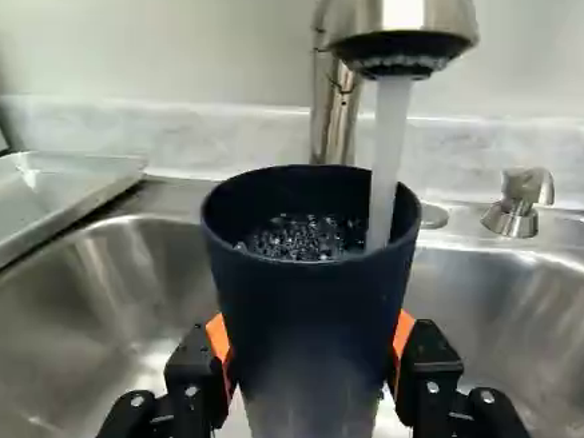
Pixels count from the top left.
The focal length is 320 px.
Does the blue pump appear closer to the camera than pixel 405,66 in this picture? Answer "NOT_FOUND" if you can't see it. NOT_FOUND
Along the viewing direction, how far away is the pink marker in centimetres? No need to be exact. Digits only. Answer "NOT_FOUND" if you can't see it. NOT_FOUND
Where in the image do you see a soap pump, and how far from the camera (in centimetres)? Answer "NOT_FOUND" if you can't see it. 520,200, 30 centimetres
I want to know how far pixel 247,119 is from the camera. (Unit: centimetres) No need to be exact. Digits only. 44
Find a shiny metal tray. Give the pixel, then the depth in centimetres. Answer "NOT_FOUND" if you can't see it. 3,253, 28 centimetres
